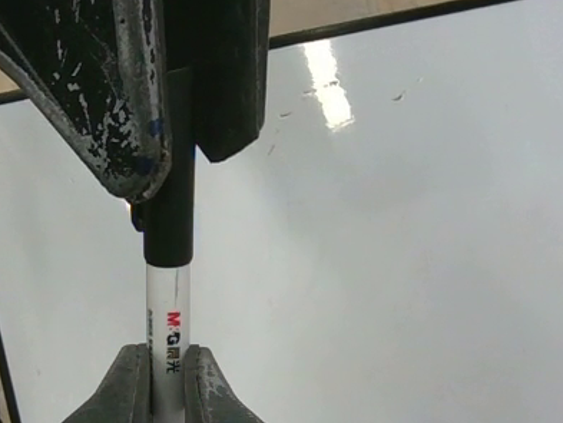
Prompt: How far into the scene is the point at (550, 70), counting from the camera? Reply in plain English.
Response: The point at (550, 70) has a depth from the camera of 12.3in.

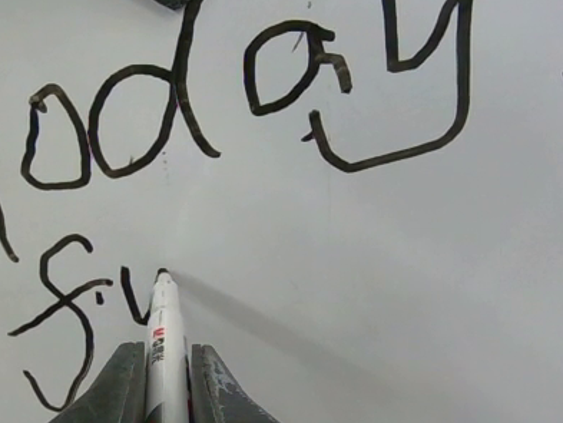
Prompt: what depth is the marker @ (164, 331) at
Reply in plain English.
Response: The camera's distance to the marker @ (164, 331) comes out to 5.4in.

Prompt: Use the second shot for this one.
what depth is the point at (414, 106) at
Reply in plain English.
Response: Along the camera's viewing axis, the point at (414, 106) is 6.6in out.

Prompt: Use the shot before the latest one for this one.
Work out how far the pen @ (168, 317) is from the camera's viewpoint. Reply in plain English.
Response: The pen @ (168, 317) sits 5.2in from the camera.

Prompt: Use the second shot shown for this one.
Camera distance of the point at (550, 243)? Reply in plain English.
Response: The camera is separated from the point at (550, 243) by 7.2in.

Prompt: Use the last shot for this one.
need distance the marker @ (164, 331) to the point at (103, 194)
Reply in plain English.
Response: The real-world distance between the marker @ (164, 331) and the point at (103, 194) is approximately 2.4in.

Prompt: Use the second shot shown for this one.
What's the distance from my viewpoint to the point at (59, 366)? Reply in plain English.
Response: The point at (59, 366) has a depth from the camera of 8.2in.

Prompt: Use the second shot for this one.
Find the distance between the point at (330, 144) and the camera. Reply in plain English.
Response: The depth of the point at (330, 144) is 6.8in.

